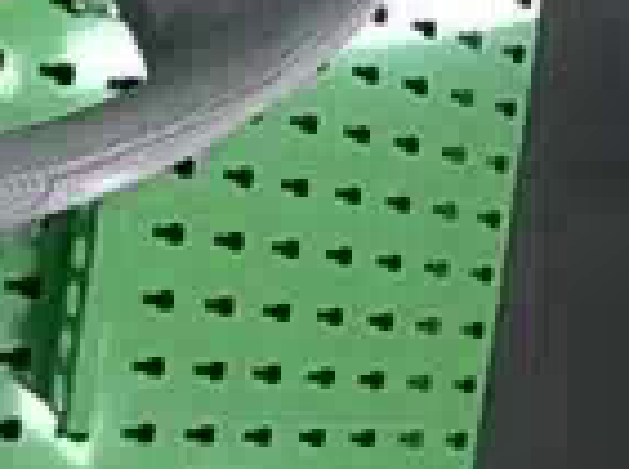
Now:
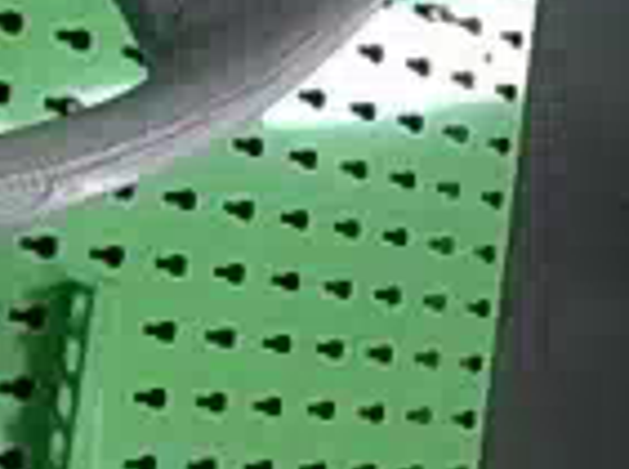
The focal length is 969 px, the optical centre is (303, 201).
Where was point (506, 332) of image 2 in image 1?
[517, 245]
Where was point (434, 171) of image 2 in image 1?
[448, 78]
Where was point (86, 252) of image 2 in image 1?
hidden
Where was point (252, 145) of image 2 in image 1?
hidden
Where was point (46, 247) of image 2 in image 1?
hidden
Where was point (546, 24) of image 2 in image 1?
out of view
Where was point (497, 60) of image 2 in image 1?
out of view
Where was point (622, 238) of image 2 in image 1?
out of view
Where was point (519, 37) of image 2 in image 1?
out of view
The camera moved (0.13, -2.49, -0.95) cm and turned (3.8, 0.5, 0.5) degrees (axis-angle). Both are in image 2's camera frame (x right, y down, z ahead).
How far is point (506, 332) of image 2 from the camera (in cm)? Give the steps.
In image 1: (517, 245)
Lens distortion: small
Corrected for the turn = (517, 245) rotated by (-3.8, -0.5, -0.5) degrees = (510, 308)
Shift in y = 308 - 332 = -24 px
Pixels from centre = 308 - 201 = 107 px
Depth = (focal length * move down - pixels from centre * move ahead) / shift = (969 * (-2.49) - 107 * (-0.95)) / (-24) = (-2412.81 - (-101.65)) / (-24) = -2311.16 / (-24) = 96.3 cm
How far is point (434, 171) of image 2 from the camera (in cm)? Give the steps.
In image 1: (448, 78)
Lens distortion: small
Corrected for the turn = (448, 78) rotated by (-3.8, -0.5, -0.5) degrees = (438, 142)
Shift in y = 142 - 171 = -29 px
Pixels from centre = 142 - 201 = -59 px
Depth = (focal length * move down - pixels from centre * move ahead) / shift = (969 * (-2.49) - (-59) * (-0.95)) / (-29) = (-2412.81 - 56.05) / (-29) = -2468.86 / (-29) = 85.1 cm
